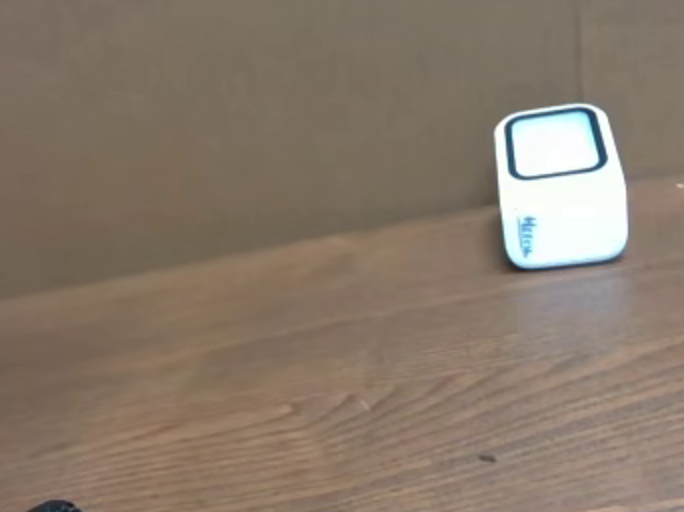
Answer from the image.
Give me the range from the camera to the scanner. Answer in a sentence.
The camera sees the scanner at a depth of 47.1 cm.
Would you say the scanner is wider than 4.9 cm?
yes
